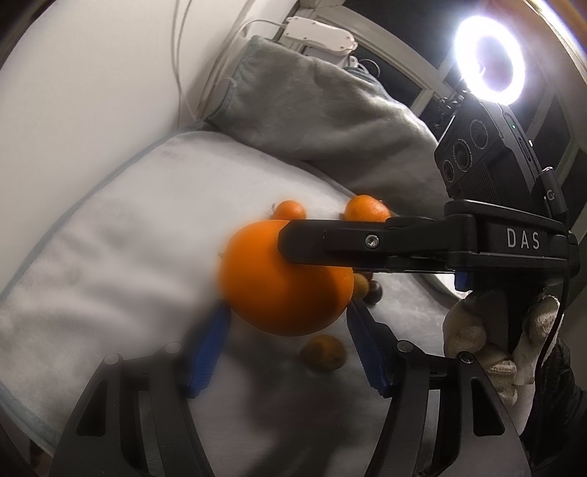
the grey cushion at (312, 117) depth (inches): 13.1
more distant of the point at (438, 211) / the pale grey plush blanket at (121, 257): point at (438, 211)
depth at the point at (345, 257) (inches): 3.2
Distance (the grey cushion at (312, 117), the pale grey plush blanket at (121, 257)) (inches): 13.4
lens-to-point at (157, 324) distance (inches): 4.4
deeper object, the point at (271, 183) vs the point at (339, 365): point at (271, 183)
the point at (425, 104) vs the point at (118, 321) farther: point at (425, 104)
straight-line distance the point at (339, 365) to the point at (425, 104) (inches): 50.9
